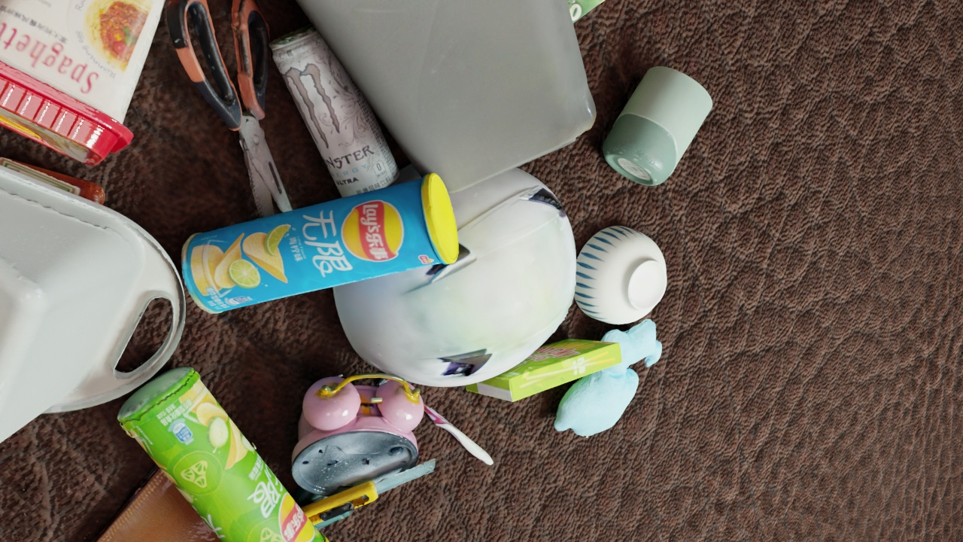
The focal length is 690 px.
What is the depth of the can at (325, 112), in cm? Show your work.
Edge pixels: (296, 31), (374, 190)
Real size across the line of sight ≈ 15.3 cm
Size in the image = √((374 − 296)² + (190 − 31)²) = 177 px
Distance = focal length × real size / size in the image = 690 × 15.3 / 177 = 59.6 cm
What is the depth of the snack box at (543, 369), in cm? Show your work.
Edge pixels: (475, 393), (617, 343)
Real size across the line of sight ≈ 16.3 cm
Size in the image = √((617 − 475)² + (393 − 343)²) = 151 px
Distance = focal length × real size / size in the image = 690 × 16.3 / 151 = 74.5 cm
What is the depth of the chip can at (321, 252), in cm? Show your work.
Edge pixels: (181, 273), (454, 216)
Real size across the line of sight ≈ 22.3 cm
Size in the image = √((454 − 181)² + (273 − 216)²) = 279 px
Distance = focal length × real size / size in the image = 690 × 22.3 / 279 = 55.2 cm
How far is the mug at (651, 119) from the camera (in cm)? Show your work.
Edge pixels: (687, 75), (624, 177)
Real size across the line of sight ≈ 13.3 cm
Size in the image = √((687 − 624)² + (177 − 75)²) = 120 px
Distance = focal length × real size / size in the image = 690 × 13.3 / 120 = 76.5 cm
